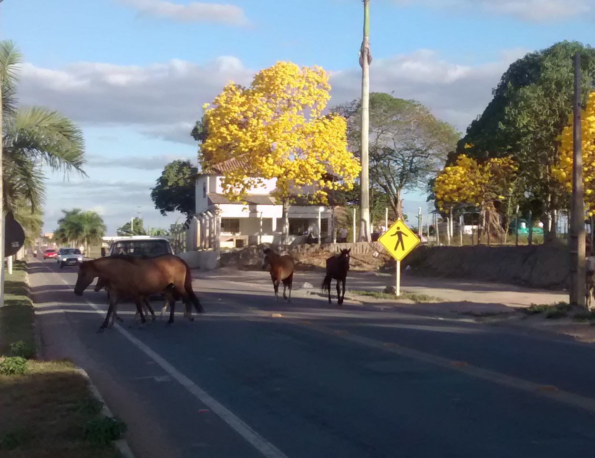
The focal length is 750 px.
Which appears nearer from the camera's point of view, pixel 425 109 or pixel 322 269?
pixel 322 269

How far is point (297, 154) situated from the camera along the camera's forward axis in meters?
41.1

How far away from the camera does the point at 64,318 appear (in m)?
18.0

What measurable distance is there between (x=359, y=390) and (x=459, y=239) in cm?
2842

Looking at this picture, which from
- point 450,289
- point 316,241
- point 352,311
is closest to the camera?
point 352,311

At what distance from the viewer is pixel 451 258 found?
32.0m

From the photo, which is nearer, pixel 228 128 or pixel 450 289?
pixel 450 289

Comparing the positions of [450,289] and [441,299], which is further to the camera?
[450,289]

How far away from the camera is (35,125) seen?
60.6 ft

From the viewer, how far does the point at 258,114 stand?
39688mm

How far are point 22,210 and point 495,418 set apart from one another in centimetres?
2047

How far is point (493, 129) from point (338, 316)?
1538 centimetres

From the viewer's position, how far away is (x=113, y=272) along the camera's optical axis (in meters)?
14.9

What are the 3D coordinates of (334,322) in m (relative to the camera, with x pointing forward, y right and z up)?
(16.02, 0.80, -1.99)

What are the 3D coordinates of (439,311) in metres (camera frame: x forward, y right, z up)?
(18.94, 3.59, -2.08)

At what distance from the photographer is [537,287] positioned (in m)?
26.3

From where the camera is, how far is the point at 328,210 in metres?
57.0

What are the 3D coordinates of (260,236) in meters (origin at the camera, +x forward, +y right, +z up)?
(49.34, -2.47, -0.49)

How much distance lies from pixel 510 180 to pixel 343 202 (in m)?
27.4

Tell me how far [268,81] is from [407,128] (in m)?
16.8

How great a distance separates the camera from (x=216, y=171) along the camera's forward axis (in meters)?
55.0

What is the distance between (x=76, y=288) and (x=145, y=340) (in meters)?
2.34

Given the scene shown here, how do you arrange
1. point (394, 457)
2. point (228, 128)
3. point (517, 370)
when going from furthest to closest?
point (228, 128) > point (517, 370) > point (394, 457)
